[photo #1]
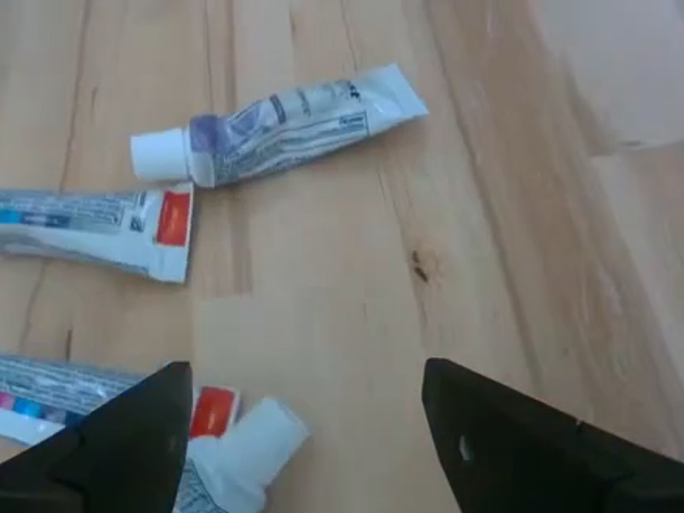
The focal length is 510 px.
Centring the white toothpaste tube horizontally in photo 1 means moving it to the right.
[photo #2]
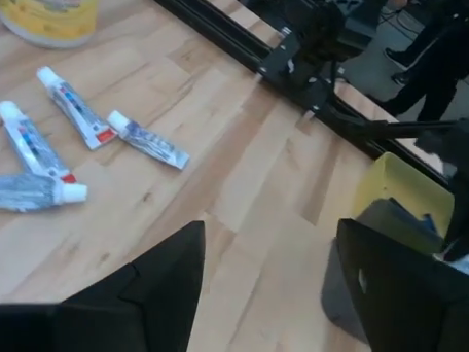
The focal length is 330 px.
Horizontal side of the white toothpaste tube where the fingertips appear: right
